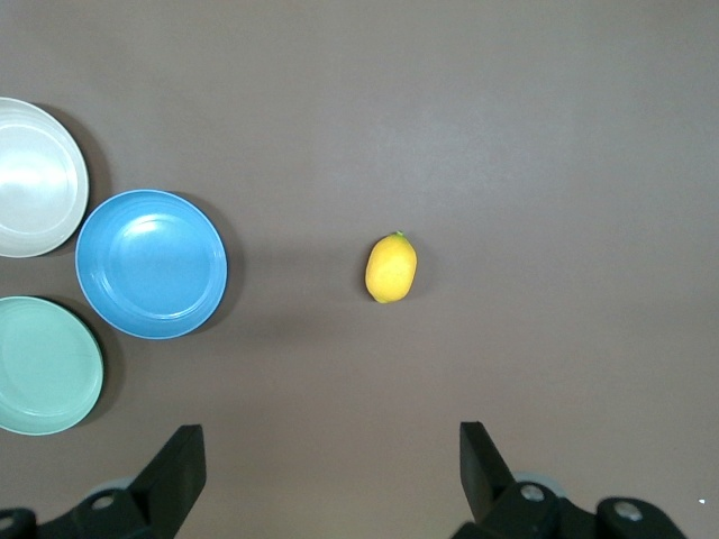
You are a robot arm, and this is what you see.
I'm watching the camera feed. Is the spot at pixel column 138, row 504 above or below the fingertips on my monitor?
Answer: In the camera image, the spot at pixel column 138, row 504 is below the fingertips.
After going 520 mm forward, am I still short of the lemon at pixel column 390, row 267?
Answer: no
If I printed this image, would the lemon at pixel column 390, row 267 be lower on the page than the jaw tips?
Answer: No.
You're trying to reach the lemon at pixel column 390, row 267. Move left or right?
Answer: Relative to the end effector, the lemon at pixel column 390, row 267 falls on the right.
